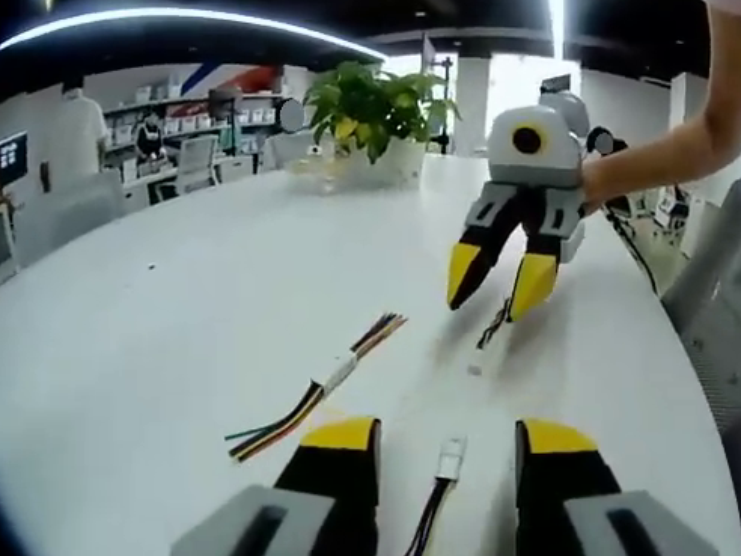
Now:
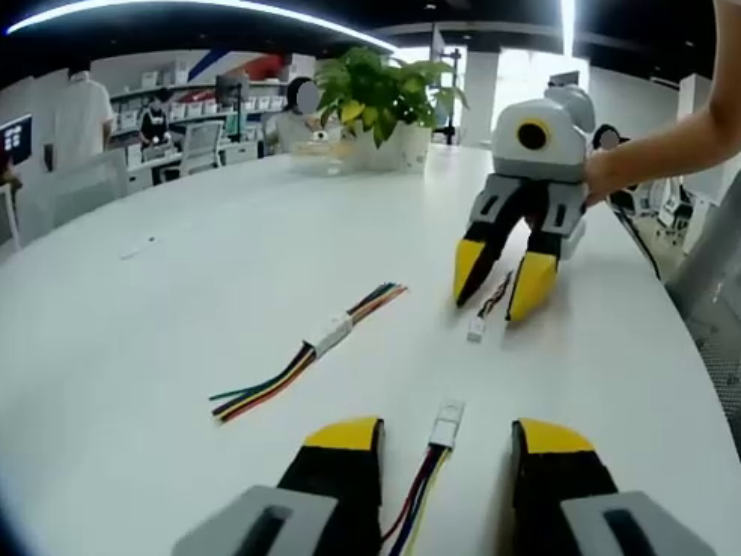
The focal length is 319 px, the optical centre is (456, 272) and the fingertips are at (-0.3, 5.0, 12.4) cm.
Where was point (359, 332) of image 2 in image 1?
[363, 366]
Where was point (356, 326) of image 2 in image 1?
[360, 361]
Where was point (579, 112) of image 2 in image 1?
[572, 116]
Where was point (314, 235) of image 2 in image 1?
[312, 262]
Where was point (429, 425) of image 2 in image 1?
[435, 459]
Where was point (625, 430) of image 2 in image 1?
[626, 441]
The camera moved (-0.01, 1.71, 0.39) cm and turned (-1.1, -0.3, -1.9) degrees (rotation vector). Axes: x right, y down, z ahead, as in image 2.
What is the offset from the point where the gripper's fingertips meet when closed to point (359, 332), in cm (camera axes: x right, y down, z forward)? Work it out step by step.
In image 1: (363, 366)
Lens distortion: too large to triangulate
Depth by eye: about 18.8 cm
Right of the camera: about -6.0 cm
Down from the camera: about 3.7 cm
From the fingertips = (right, down, depth) - fingertips = (-6.0, 3.7, 18.8) - (-0.3, 5.0, 12.4) = (-5.7, -1.3, 6.4) cm
Between the fingers? no
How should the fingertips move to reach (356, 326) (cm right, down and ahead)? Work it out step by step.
In image 1: (360, 361)
Lens distortion: too large to triangulate
Depth by eye: about 19.3 cm
Right of the camera: about -6.4 cm
Down from the camera: about 3.4 cm
From the fingertips = (right, down, depth) - fingertips = (-6.4, 3.4, 19.3) - (-0.3, 5.0, 12.4) = (-6.1, -1.6, 6.9) cm
Between the fingers? no
